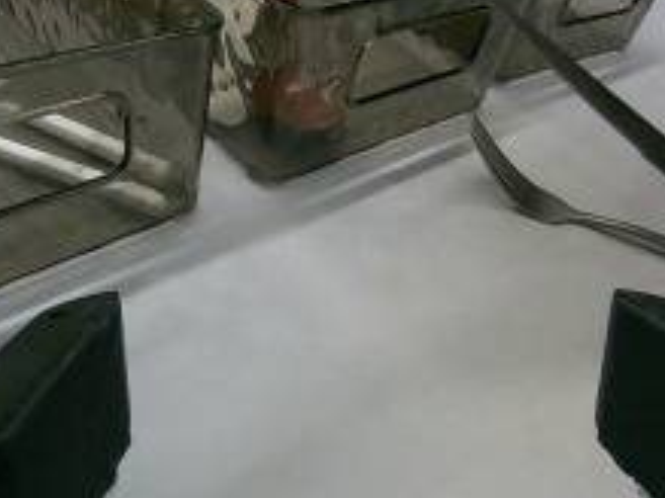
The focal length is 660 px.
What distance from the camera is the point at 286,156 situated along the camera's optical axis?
26.4 centimetres

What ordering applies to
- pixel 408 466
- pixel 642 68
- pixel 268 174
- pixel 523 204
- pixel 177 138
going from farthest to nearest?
1. pixel 642 68
2. pixel 523 204
3. pixel 268 174
4. pixel 177 138
5. pixel 408 466

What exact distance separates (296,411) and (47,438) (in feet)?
0.440

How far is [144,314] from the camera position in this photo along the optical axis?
0.699ft

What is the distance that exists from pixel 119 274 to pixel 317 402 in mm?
80

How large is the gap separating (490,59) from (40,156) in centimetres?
20.9

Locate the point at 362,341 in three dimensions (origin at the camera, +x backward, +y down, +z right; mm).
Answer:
(-225, 32, 10)

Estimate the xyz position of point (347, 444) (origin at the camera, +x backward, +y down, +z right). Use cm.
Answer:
(-19.6, 5.9, 0.4)

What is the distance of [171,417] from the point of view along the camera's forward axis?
188 millimetres

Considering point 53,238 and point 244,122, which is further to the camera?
point 244,122

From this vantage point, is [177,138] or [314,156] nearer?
[177,138]

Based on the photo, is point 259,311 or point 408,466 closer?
point 408,466

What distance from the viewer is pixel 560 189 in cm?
32.1

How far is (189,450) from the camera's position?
0.599 ft

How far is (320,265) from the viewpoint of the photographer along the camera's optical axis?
0.812 ft

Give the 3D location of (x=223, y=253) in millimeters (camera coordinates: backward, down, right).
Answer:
(-240, 2, -40)

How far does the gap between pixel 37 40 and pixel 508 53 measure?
9.43 inches

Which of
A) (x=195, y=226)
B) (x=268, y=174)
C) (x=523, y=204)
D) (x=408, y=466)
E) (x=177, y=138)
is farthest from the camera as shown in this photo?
(x=523, y=204)

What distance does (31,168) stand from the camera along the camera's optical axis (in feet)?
0.787

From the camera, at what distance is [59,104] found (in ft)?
0.585

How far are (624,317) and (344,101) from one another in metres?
0.189

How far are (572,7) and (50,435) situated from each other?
37.5 cm

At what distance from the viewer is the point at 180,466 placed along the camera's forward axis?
178 mm
